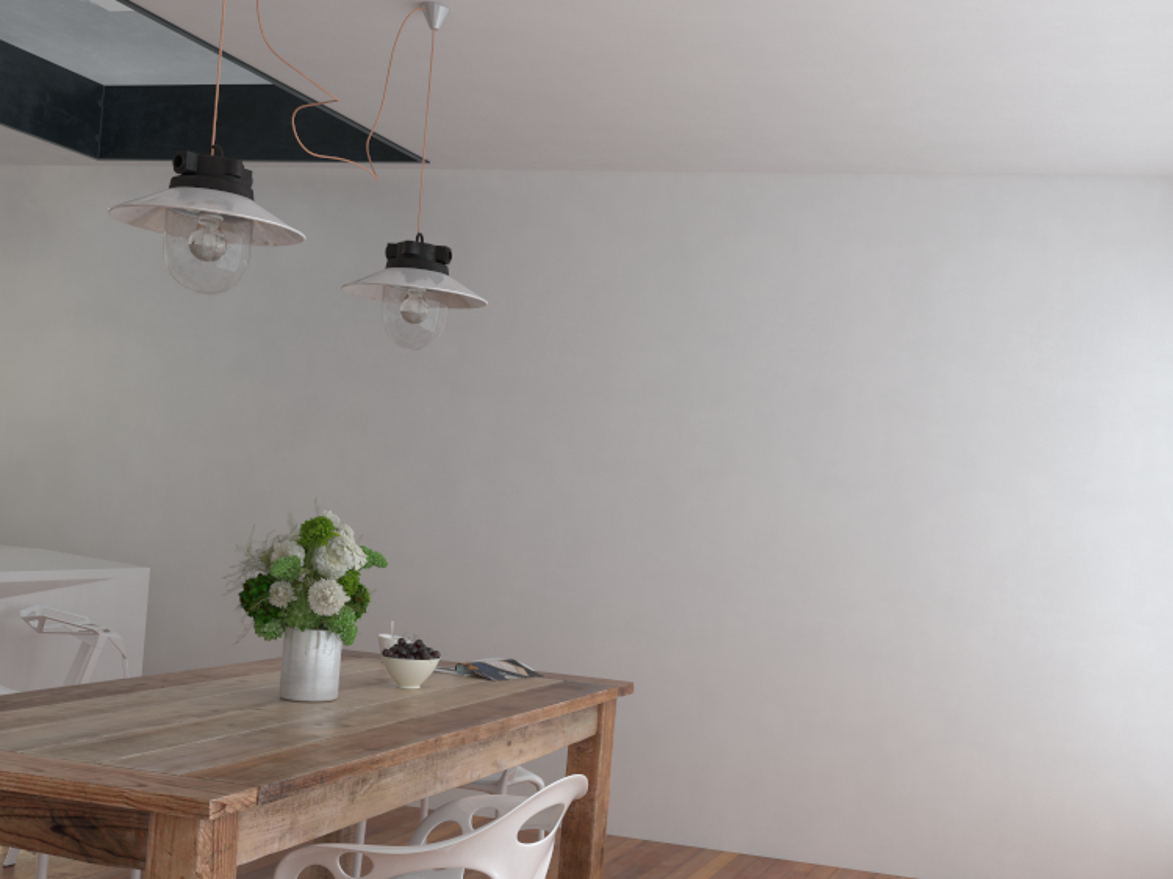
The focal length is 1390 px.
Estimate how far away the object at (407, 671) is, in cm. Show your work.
Edge pixels: (381, 660), (439, 662)
Actual size ≈ 14.7 cm
Size in pixels = √((439 - 381)² + (662 - 660)²) = 58 px
Depth = focal length · actual size / size in pixels = 1390 · 14.7 / 58 = 352.3 cm
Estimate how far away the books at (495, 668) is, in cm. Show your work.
Edge pixels: (438, 669), (533, 669)
Actual size ≈ 27.1 cm
Size in pixels = 533 - 438 = 95 px
Depth = focal length · actual size / size in pixels = 1390 · 27.1 / 95 = 396.5 cm
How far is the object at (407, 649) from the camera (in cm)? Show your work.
Edge pixels: (382, 650), (440, 656)
Actual size ≈ 15.0 cm
Size in pixels = √((440 - 382)² + (656 - 650)²) = 58 px
Depth = focal length · actual size / size in pixels = 1390 · 15.0 / 58 = 359.5 cm
